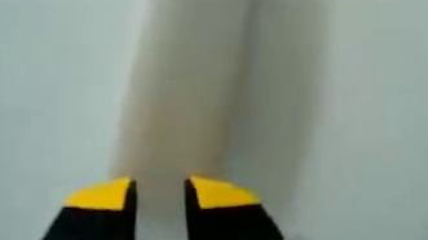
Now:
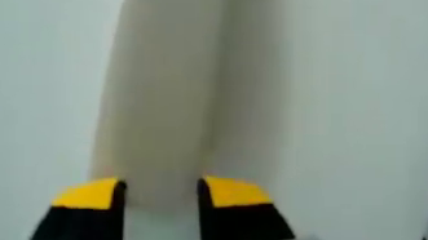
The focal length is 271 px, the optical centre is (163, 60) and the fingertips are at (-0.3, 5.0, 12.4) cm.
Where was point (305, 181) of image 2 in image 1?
[324, 191]
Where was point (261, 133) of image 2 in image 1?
[283, 142]
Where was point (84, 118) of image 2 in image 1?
[105, 122]
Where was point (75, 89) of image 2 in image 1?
[98, 94]
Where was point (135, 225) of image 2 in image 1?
[147, 226]
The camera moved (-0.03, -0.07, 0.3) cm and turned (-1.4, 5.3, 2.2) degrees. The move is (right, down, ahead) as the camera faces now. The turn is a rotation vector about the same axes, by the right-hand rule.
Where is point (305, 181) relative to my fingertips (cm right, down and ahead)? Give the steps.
Same point in image 1: (324, 191)
Lens distortion: too large to triangulate
Estimated depth ≈ 13.7 cm
Right of the camera ≈ 8.7 cm
Down from the camera ≈ 7.4 cm
Offset = (right, down, depth) - fingertips = (8.7, 7.4, 13.7) - (-0.3, 5.0, 12.4) = (9.0, 2.4, 1.3) cm
Between the fingers? no
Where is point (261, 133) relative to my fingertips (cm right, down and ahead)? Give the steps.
Same point in image 1: (283, 142)
Lens distortion: too large to triangulate
Estimated depth ≈ 14.4 cm
Right of the camera ≈ 5.7 cm
Down from the camera ≈ 4.2 cm
Offset = (right, down, depth) - fingertips = (5.7, 4.2, 14.4) - (-0.3, 5.0, 12.4) = (6.0, -0.8, 2.0) cm
Between the fingers? no
